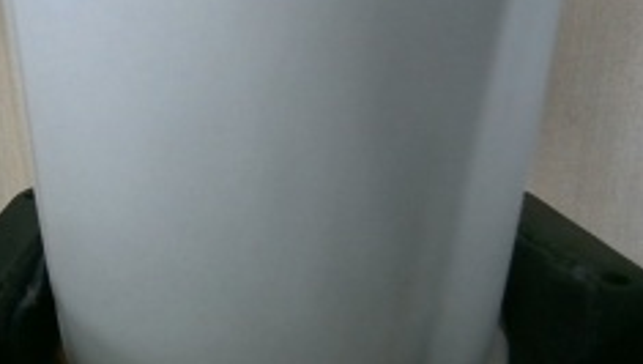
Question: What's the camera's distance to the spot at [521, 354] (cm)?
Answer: Somewhere near 7.2 cm.

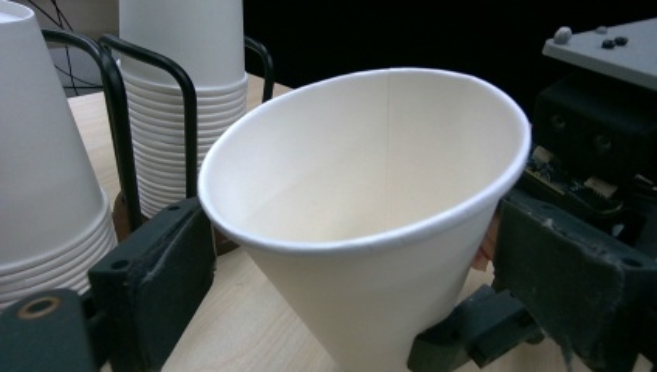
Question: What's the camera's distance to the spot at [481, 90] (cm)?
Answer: Somewhere near 8.9 cm.

